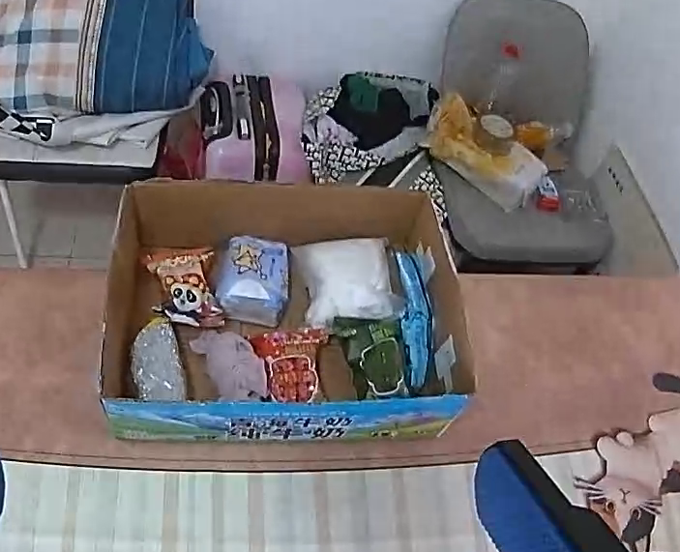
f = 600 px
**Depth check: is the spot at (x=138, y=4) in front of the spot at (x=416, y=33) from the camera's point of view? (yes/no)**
yes

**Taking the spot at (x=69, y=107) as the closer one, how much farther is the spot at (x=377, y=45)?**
The spot at (x=377, y=45) sits 0.191 metres further back.

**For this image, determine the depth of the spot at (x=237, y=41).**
1.242 metres.

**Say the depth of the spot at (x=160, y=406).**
About 0.461 metres.

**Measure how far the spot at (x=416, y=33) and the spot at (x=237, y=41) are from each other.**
Best guess: 0.406 metres.

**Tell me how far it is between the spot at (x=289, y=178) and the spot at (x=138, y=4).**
Just about 0.478 metres.

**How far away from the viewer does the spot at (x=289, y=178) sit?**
Depth: 1.198 metres.

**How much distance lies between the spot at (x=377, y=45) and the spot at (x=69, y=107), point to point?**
Around 0.698 metres, point to point.

